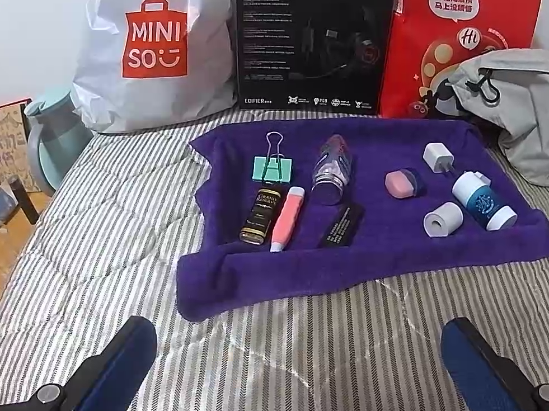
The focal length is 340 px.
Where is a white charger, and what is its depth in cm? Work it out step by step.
Location: (436, 157)
Endpoints: (427, 143), (449, 171)
Size in the image = sqrt((449 - 427)^2 + (171 - 143)^2) = 36 px
True size ≈ 4.3 cm
Distance = focal length * true size / size in the image = 340 * 4.3 / 36 = 40.6 cm
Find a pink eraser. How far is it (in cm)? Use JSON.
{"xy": [401, 185], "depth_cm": 35.5}
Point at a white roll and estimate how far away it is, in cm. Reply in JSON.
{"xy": [442, 218], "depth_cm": 30.7}
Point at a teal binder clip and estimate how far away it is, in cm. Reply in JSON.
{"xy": [272, 168], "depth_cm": 37.2}
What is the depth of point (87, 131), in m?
0.46
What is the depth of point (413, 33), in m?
0.40
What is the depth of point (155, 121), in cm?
43.7
